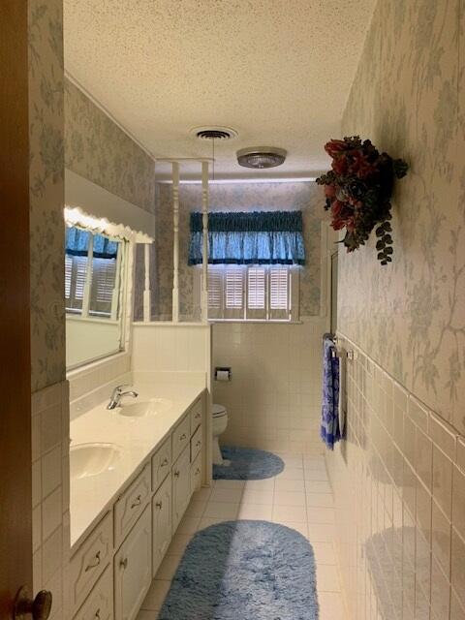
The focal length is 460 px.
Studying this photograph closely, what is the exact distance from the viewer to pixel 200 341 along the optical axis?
334 cm

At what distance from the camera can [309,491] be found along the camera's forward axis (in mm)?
3395

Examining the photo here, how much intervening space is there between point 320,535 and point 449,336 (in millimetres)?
2350

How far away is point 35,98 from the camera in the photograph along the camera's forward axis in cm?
101

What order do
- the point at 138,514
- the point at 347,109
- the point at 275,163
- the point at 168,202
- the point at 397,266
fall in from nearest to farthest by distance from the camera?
the point at 397,266, the point at 138,514, the point at 347,109, the point at 275,163, the point at 168,202

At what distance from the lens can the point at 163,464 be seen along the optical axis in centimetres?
224

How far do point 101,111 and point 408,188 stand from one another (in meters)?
2.02

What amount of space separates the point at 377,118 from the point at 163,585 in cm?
235

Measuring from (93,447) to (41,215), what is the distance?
131 centimetres

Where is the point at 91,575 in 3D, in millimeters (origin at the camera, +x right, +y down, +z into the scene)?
(-441, 833, 1427)

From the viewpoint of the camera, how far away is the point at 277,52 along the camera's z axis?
202cm

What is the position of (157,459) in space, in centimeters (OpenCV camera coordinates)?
(-35, 69, 212)

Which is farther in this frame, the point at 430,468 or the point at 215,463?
the point at 215,463

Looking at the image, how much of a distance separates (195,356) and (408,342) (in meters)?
2.33

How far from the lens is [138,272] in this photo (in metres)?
3.64

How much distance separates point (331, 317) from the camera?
403 centimetres

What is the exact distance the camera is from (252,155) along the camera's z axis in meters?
3.36

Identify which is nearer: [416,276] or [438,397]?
[438,397]

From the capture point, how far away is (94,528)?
1.42m

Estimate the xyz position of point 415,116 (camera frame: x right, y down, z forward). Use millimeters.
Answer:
(445, -471, 1110)

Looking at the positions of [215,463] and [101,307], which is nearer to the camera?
[101,307]

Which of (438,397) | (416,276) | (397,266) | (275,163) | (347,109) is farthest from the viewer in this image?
(275,163)

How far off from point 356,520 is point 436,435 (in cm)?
116
